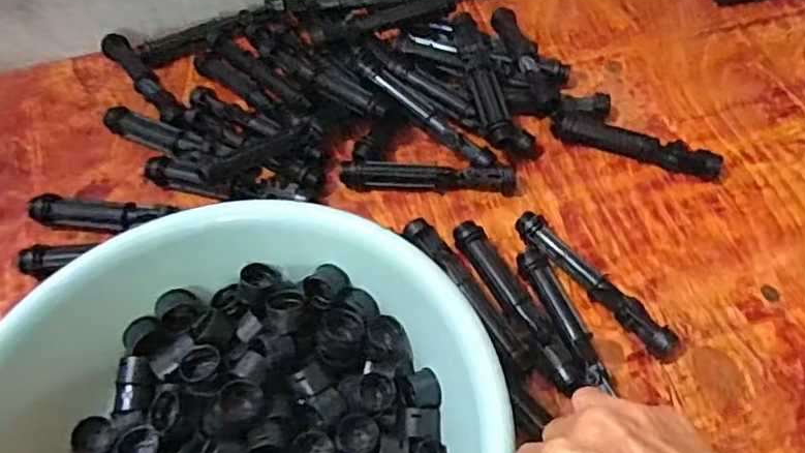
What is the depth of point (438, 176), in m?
0.53
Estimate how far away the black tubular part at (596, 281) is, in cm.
48.3
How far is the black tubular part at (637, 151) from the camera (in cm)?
56.1
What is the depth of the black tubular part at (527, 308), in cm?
47.3
